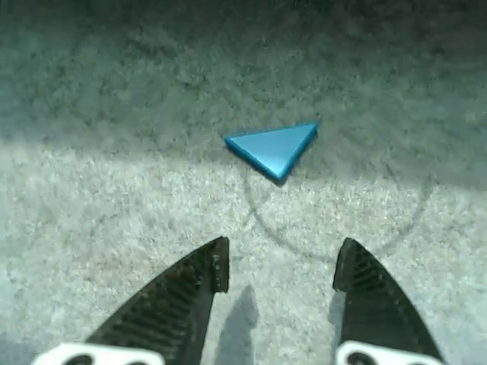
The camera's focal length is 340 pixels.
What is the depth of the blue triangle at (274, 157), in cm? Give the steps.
True span ≈ 2.6 cm
Edges: (270, 130), (278, 181)
Apparent span = √((278 - 270)² + (181 - 130)²) = 52 px
Depth = focal length × true span / apparent span = 340 × 2.6 / 52 = 17.0 cm
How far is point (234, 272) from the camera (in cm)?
16.8
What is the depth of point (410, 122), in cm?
17.9
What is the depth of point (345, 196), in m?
0.173
